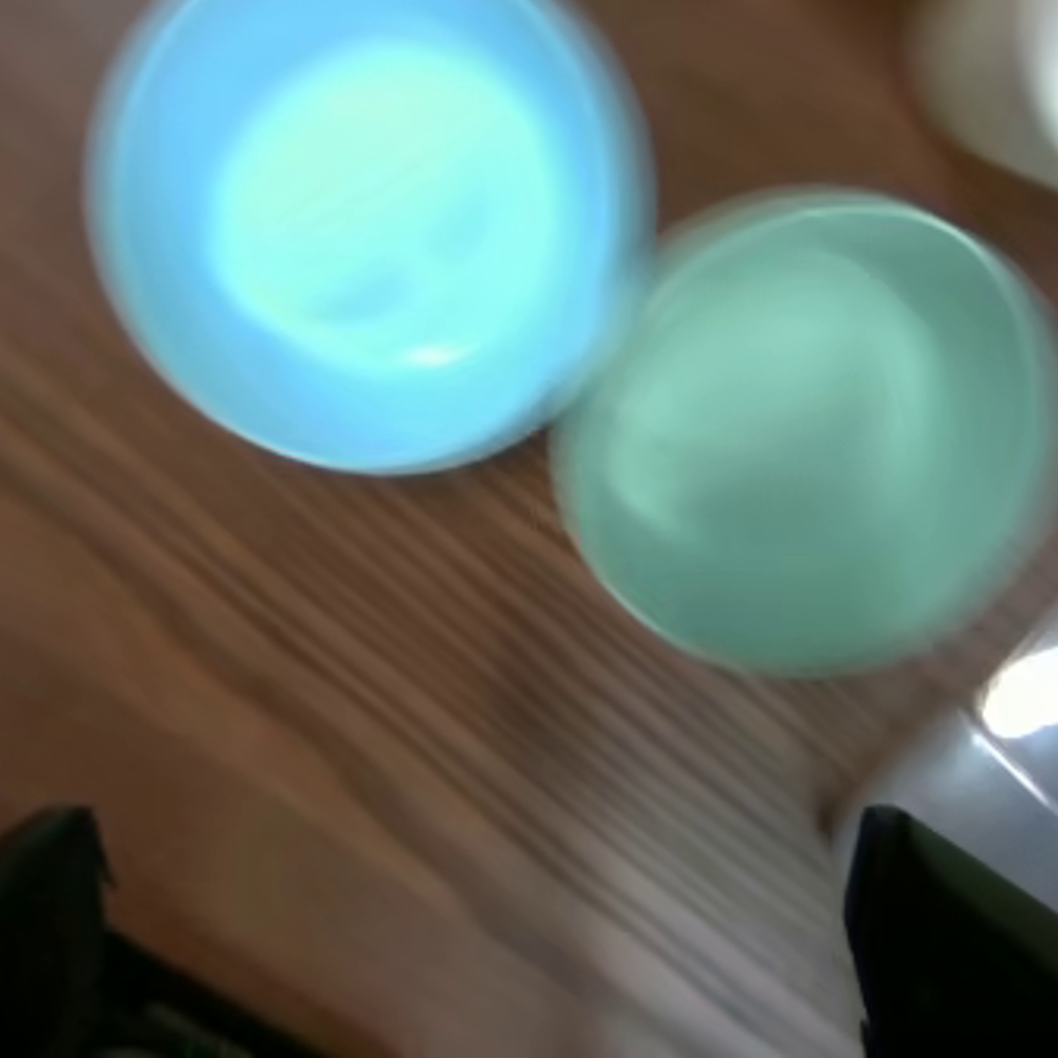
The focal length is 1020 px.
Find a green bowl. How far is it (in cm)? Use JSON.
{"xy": [811, 441], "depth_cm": 29.0}
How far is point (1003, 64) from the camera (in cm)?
20.1
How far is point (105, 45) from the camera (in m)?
0.263
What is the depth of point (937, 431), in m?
0.279
